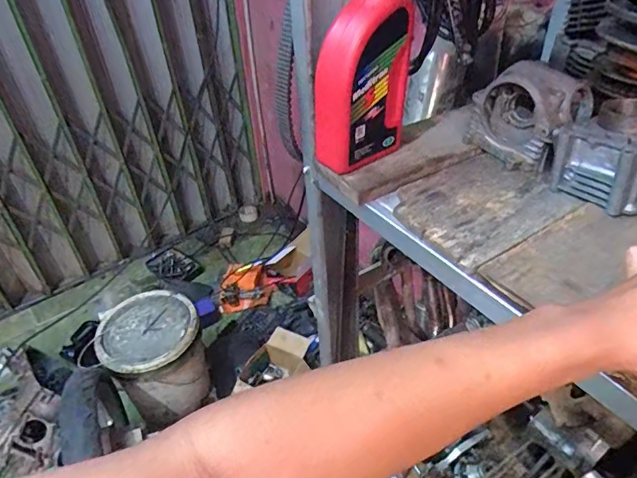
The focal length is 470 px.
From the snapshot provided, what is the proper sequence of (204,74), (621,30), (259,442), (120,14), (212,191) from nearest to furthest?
(259,442) < (621,30) < (120,14) < (204,74) < (212,191)

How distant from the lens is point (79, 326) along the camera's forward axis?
1.726 meters

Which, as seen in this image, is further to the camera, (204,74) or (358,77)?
(204,74)

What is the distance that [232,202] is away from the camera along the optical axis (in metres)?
2.267

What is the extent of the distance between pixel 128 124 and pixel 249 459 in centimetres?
168.1

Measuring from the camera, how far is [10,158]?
5.243ft

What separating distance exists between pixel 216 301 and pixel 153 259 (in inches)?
16.14

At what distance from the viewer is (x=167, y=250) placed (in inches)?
82.66

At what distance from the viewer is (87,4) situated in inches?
41.90

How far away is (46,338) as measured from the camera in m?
1.686

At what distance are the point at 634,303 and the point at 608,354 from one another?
0.039m

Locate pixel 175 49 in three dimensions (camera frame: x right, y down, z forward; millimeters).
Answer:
(-471, -624, 1539)

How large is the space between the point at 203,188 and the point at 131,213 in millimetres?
330

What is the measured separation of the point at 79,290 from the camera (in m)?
1.991

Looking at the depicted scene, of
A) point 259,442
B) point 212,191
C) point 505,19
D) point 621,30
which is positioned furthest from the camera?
point 212,191

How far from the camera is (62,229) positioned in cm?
192.0

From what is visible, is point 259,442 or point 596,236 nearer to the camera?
point 259,442

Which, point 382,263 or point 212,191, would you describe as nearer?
point 382,263

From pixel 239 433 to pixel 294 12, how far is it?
1.450 ft

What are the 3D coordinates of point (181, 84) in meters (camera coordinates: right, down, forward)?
(-0.482, -0.544, 1.644)

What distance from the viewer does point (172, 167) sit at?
1.944 m

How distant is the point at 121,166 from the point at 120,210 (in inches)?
7.90

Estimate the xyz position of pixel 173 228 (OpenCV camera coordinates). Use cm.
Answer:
(-66.0, -4.6, 213.1)
